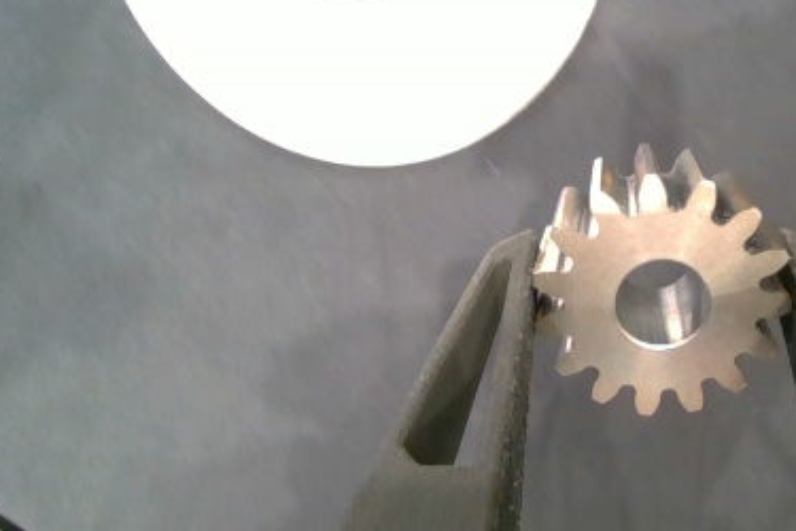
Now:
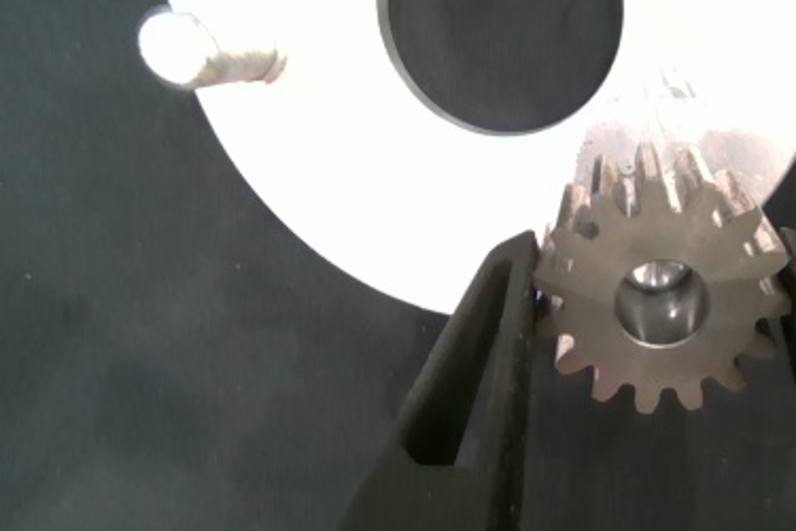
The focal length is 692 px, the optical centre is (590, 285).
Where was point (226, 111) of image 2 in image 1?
[146, 5]
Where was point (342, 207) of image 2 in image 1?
[245, 78]
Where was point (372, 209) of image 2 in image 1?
[268, 77]
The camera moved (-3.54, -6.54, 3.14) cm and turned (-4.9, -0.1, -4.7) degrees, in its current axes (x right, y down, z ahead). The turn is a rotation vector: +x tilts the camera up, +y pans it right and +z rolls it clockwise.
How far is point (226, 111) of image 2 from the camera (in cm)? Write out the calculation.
Match in image 1: (146, 5)
Lens distortion: small
With the camera's turn undone = (146, 5) rotated by (4.9, 0.1, 4.7) degrees = (157, -104)
Disparity in y = -104 - 111 = -215 px
Pixels from centre = -104 - 285 = -389 px
Depth = (focal length * move down - pixels from centre * move ahead) / disparity = (692 * (-6.54) - (-389) * 3.14) / (-215) = (-4525.68 - (-1221.46)) / (-215) = -3304.22 / (-215) = 15.4 cm
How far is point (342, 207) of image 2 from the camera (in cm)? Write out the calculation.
Match in image 1: (245, 78)
Lens distortion: small
With the camera's turn undone = (245, 78) rotated by (4.9, 0.1, 4.7) degrees = (257, -17)
Disparity in y = -17 - 207 = -224 px
Pixels from centre = -17 - 285 = -302 px
Depth = (focal length * move down - pixels from centre * move ahead) / disparity = (692 * (-6.54) - (-302) * 3.14) / (-224) = (-4525.68 - (-948.28)) / (-224) = -3577.4 / (-224) = 16.0 cm
